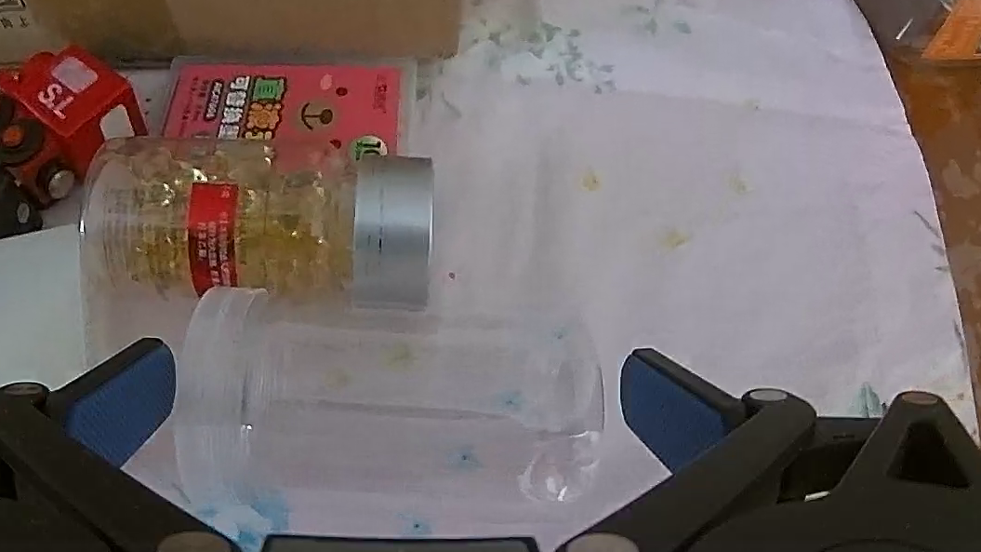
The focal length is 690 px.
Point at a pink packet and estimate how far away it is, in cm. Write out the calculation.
Position in the image: (292, 108)
Edge pixels: (168, 108), (400, 111)
Size in pixels = √((400 − 168)² + (111 − 108)²) = 232 px
Real size ≈ 7.8 cm
Depth = focal length × real size / size in pixels = 690 × 7.8 / 232 = 23.2 cm
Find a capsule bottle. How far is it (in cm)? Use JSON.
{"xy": [257, 224], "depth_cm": 16.4}
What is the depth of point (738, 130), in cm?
23.1
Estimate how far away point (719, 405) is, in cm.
9.4
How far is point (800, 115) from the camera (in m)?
0.236
